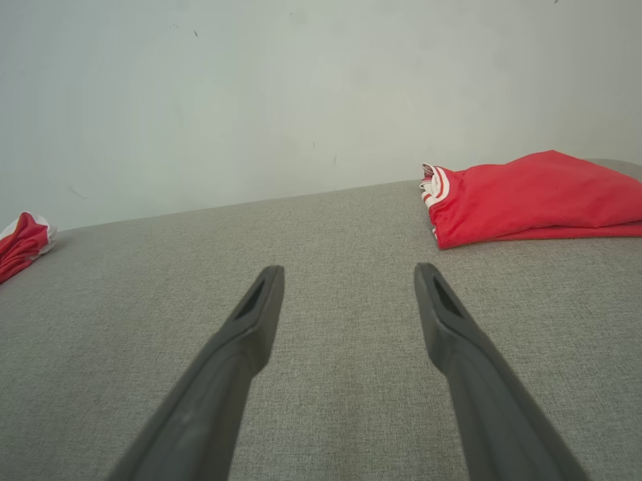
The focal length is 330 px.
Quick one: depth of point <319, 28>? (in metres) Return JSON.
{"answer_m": 0.501}
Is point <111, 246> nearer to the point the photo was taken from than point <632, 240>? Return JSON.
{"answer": false}
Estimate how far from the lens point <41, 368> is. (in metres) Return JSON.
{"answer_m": 0.280}
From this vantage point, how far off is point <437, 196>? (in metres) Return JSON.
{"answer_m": 0.321}
